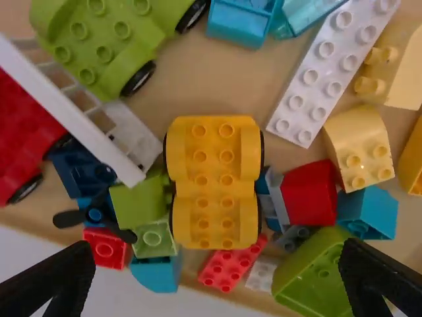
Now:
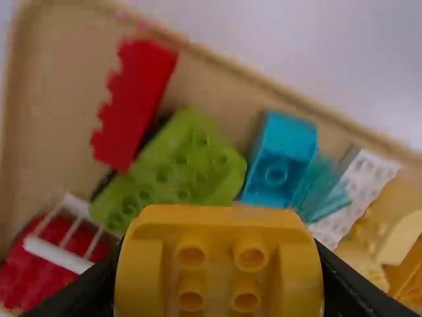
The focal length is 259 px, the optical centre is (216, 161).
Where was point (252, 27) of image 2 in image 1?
out of view
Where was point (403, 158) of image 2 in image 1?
out of view
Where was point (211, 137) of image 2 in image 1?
out of view
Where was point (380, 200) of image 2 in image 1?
[389, 31]
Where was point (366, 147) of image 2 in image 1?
out of view
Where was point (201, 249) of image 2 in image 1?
moved
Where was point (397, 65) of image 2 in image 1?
out of view
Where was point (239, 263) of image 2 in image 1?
moved
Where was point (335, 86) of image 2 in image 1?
out of view
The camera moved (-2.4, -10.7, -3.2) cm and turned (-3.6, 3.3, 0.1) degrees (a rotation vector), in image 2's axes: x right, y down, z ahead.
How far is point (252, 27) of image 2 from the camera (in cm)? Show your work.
Same point in image 1: out of view, so can't triangulate
Depth ~ 13.4 cm
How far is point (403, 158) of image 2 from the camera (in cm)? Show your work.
Same point in image 1: out of view, so can't triangulate
Depth ~ 16.8 cm
